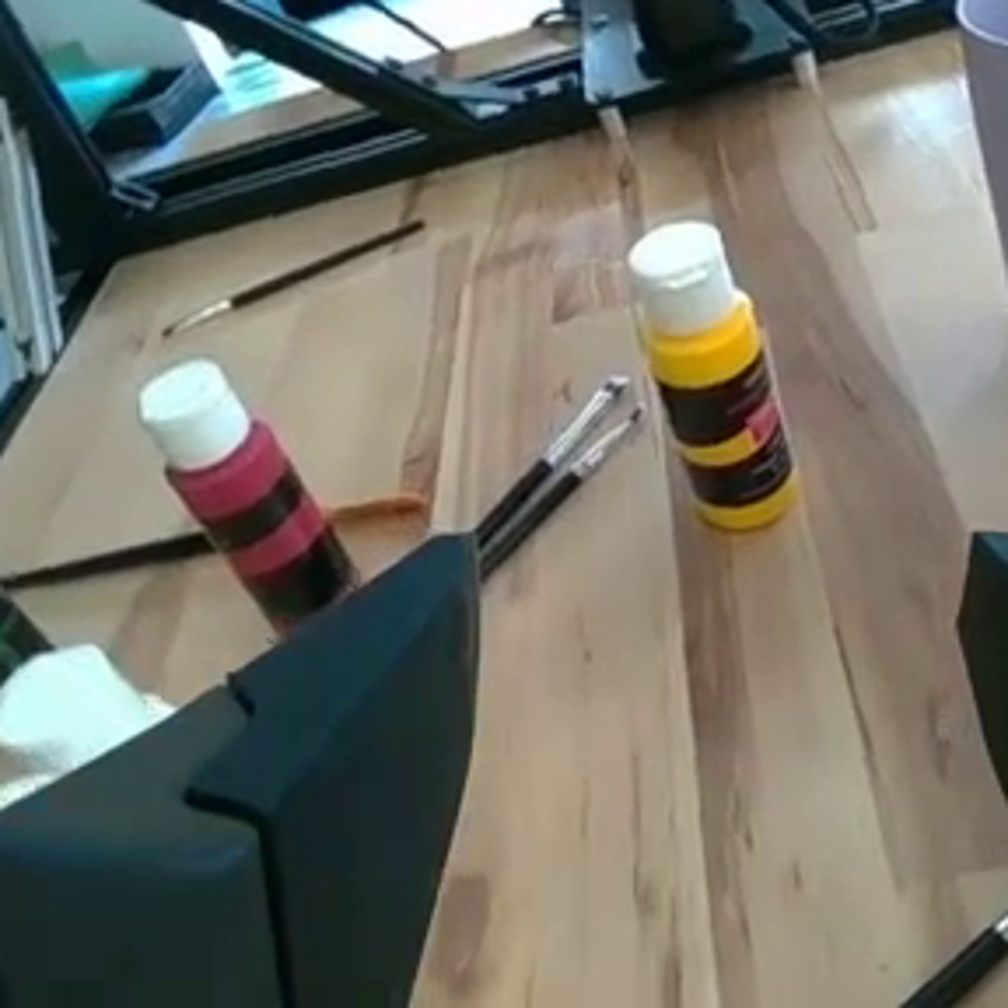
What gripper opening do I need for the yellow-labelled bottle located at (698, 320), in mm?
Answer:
32
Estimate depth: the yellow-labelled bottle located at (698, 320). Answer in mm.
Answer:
313
